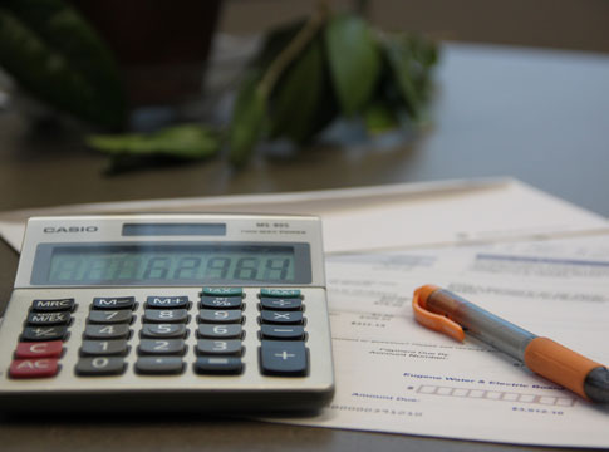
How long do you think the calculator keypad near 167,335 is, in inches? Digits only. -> 3.5
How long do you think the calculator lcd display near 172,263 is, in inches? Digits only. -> 3.7
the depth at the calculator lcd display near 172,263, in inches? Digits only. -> 15.8
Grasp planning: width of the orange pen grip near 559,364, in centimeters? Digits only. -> 1.1
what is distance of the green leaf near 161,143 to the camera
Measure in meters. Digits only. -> 0.575
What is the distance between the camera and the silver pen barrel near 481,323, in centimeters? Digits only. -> 39.6
